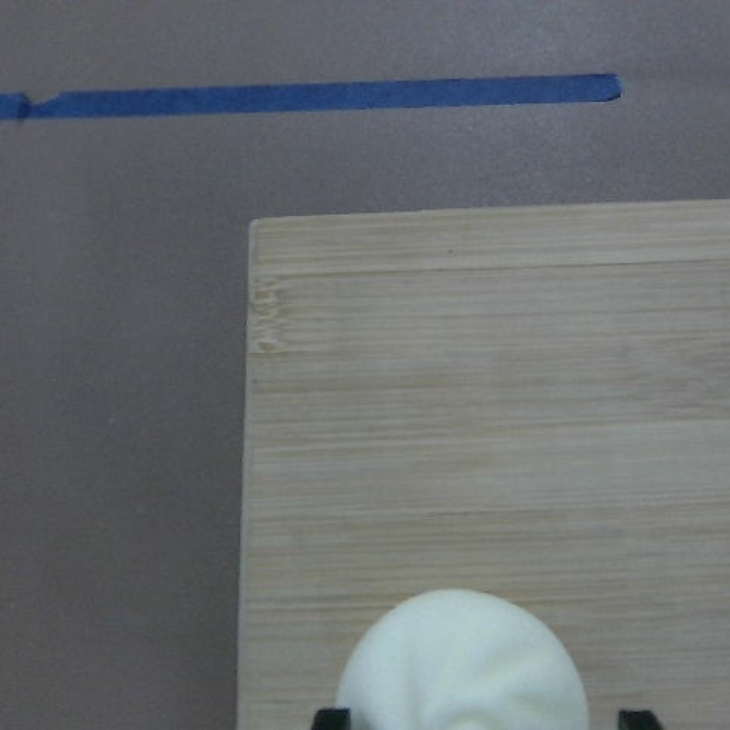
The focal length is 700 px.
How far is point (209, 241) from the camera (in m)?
0.219
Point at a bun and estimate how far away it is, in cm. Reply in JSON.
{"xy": [463, 660], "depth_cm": 15.6}
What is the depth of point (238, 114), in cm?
23.0
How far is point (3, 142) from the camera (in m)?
0.228
